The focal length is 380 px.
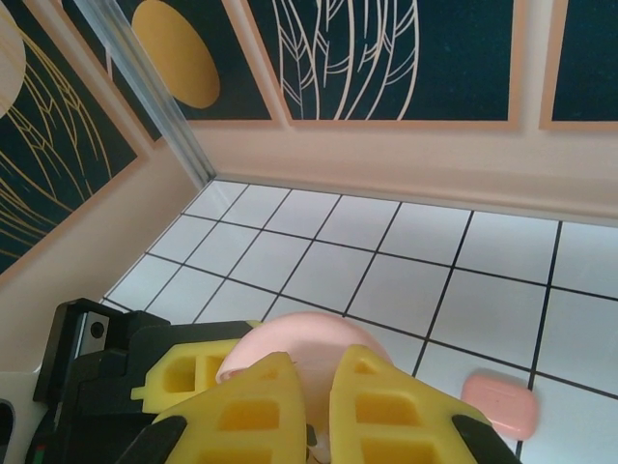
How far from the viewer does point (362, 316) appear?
17.64 inches

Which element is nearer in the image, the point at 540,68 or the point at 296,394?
the point at 296,394

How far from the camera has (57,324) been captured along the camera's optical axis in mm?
136

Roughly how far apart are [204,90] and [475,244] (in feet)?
1.63

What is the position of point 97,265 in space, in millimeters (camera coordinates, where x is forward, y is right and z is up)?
(670, -375, -52)

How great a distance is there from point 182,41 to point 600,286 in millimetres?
643

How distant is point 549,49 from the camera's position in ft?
1.19

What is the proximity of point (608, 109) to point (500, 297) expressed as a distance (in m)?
0.21

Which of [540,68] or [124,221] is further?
[124,221]

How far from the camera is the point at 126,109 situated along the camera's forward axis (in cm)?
67.6

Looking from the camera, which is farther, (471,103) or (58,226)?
(58,226)

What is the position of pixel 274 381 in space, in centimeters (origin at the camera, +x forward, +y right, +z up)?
(7.7, -0.7, -2.9)

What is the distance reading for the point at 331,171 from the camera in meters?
0.64

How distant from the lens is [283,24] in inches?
19.04

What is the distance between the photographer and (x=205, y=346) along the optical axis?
116mm

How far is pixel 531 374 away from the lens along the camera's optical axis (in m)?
0.35

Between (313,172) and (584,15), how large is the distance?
0.42 metres

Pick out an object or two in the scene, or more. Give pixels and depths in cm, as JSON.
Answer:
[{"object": "closed coral case", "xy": [497, 404], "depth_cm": 32.4}]
